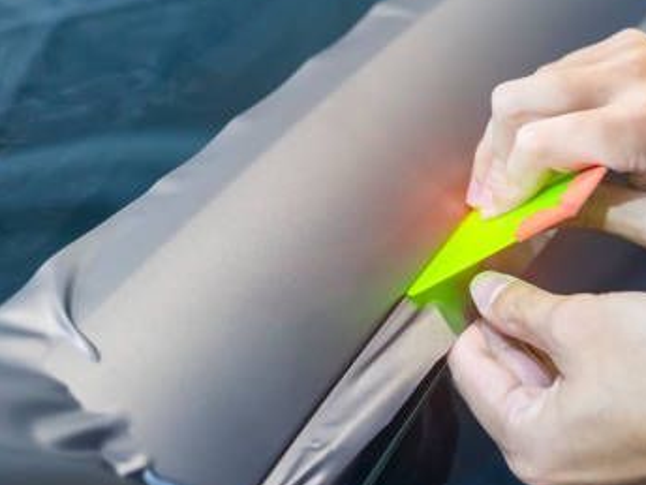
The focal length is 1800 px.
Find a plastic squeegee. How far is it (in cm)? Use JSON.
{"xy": [507, 228], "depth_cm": 67.3}
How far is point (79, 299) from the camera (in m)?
0.62
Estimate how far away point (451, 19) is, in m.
0.74
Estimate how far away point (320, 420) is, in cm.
62.5
